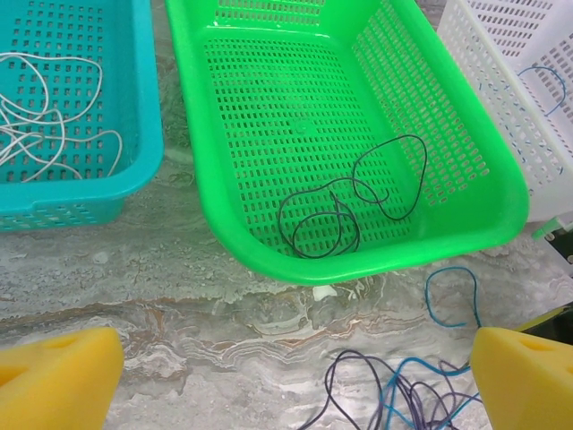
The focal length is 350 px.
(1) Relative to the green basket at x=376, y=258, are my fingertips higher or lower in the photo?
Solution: Lower.
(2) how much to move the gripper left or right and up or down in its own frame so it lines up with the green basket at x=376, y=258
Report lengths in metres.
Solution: Right: 0.050 m, down: 0.046 m.
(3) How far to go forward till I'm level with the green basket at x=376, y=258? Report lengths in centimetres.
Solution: Approx. 11.6 cm.
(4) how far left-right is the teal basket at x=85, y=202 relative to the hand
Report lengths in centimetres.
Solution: Left: 10.8 cm.
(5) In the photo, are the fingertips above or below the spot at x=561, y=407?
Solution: Above.
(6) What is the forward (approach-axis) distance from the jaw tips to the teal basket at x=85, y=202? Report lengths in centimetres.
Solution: Approx. 9.5 cm.
